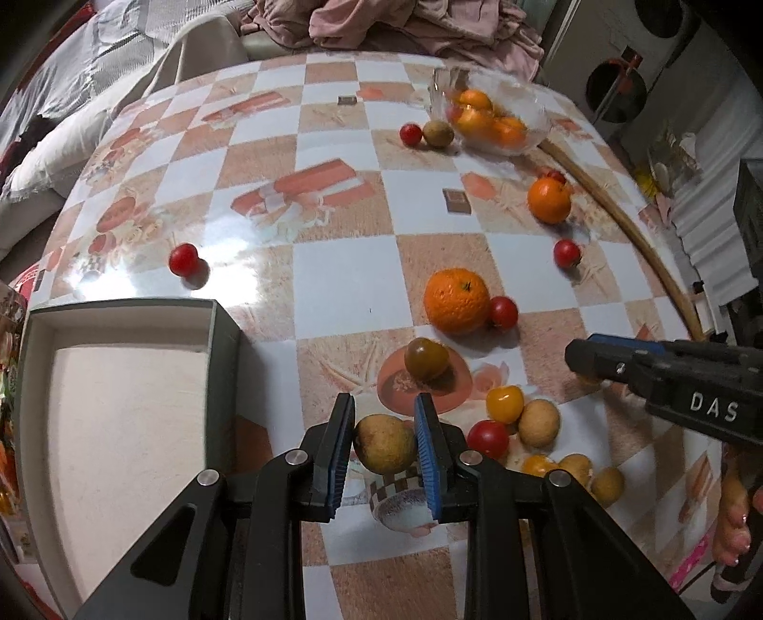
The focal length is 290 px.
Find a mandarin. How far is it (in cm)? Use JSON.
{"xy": [457, 298], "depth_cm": 14.3}
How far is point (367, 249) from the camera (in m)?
0.179
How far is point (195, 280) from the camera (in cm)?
15.9
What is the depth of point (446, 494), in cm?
6.9
